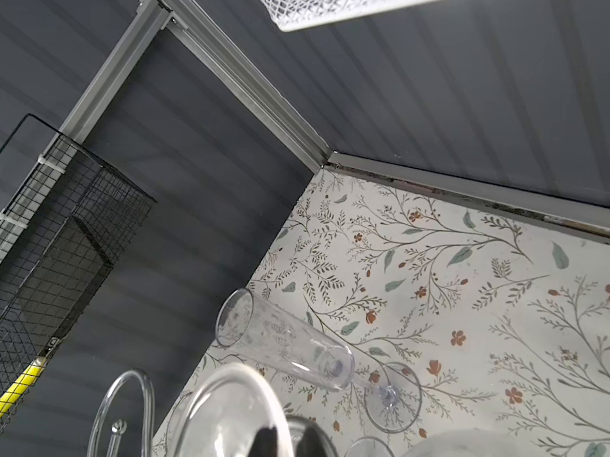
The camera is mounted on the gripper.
the depth at point (x=535, y=59)?
A: 5.5 inches B: 12.1 inches
B: 12.1 inches
Work out which of point (x=546, y=350) and point (x=191, y=166) is closer to the camera.
A: point (x=191, y=166) B: point (x=546, y=350)
B: point (x=546, y=350)
Depth estimate for point (x=198, y=352), please.
A: 56.0 inches B: 30.1 inches
B: 30.1 inches
how far apart point (x=52, y=9) and point (x=532, y=112)
A: 37.4 inches B: 23.4 inches
B: 23.4 inches
